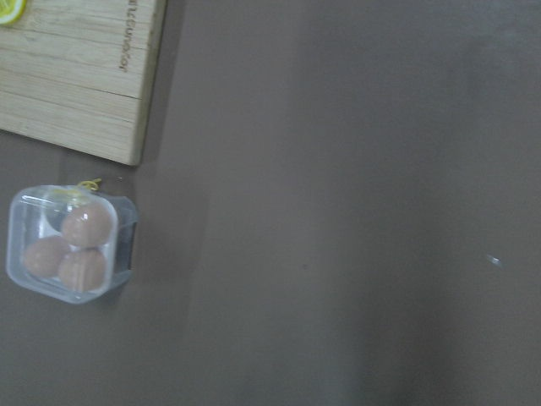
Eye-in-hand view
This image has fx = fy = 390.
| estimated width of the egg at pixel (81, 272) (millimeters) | 43 |
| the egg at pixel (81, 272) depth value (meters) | 0.361 |
